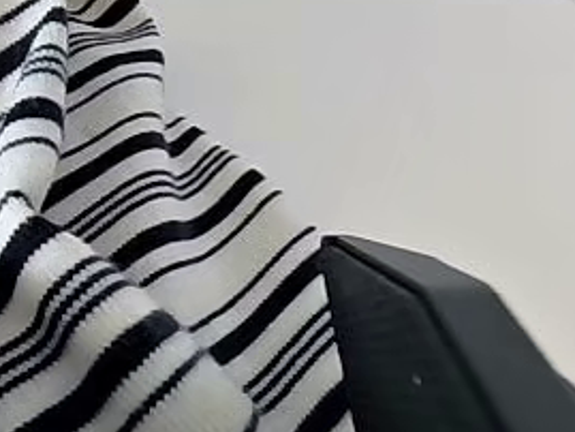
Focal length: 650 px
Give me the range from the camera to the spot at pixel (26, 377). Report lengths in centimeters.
7.4

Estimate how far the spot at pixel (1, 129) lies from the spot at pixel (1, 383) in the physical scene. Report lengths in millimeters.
40

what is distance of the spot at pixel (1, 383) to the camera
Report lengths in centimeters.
7.3

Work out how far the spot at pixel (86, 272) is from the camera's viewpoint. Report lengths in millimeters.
77

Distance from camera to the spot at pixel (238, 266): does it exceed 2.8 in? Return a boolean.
true

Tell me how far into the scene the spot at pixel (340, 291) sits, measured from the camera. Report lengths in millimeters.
79

